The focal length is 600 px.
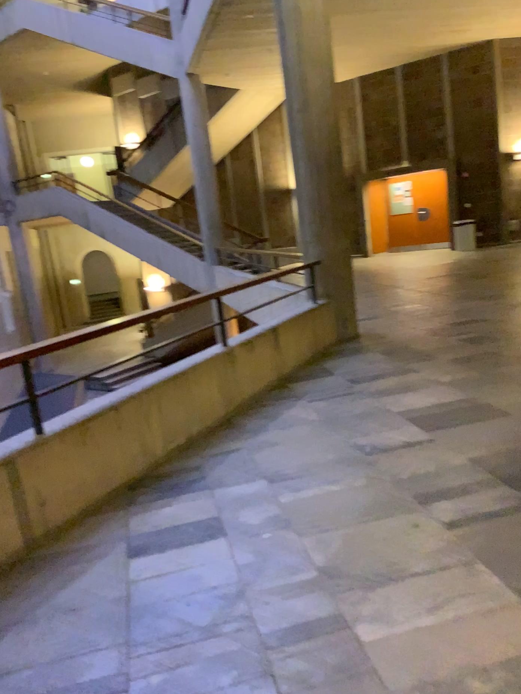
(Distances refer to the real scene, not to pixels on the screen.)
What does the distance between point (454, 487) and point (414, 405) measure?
1209 millimetres

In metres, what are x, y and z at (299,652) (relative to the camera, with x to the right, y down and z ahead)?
(0.13, 0.99, 1.96)

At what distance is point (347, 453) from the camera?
136 inches

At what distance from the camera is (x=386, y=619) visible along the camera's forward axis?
2059 mm

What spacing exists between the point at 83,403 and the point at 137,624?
1455 millimetres

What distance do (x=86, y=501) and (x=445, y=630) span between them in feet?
6.53

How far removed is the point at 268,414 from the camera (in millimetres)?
4276

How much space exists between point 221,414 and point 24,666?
2.48 metres

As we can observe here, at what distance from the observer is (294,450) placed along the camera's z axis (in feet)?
11.8

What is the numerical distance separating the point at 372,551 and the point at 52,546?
59.0 inches

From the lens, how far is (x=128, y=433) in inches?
140

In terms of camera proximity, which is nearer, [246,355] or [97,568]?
[97,568]

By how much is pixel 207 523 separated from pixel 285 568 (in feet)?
1.85

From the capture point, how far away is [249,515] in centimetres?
289

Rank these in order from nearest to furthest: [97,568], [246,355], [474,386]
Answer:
[97,568], [474,386], [246,355]

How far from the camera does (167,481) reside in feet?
11.0

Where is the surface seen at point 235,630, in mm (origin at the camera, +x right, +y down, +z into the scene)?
(-88, 988, 2095)

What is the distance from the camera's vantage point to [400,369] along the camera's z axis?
16.0 ft

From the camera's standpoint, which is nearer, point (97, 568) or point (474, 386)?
point (97, 568)

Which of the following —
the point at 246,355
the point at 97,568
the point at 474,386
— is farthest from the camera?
the point at 246,355

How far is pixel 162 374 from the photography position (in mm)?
3895

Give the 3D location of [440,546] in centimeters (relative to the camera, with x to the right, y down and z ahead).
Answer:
(73, 81, 244)
